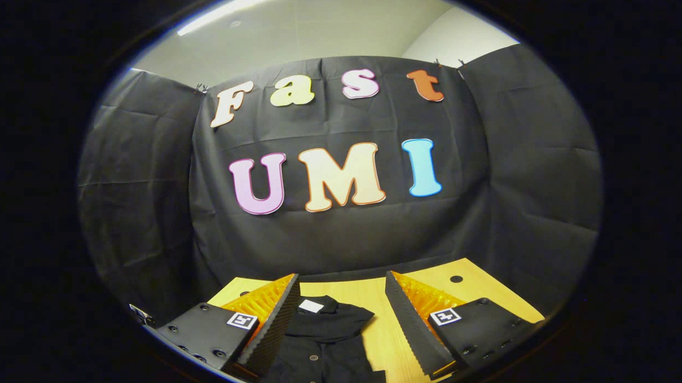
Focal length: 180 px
real distance point [275, 176] to point [303, 342] = 71 cm
more distant of point [407, 243] / point [303, 342] = point [407, 243]
viewer distance to point [322, 258] = 75 cm
point [330, 80] distance from lens = 80 cm
sensor-to-point [275, 176] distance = 77 cm
estimated 3D distance, point [407, 243] to point [215, 272] = 107 cm
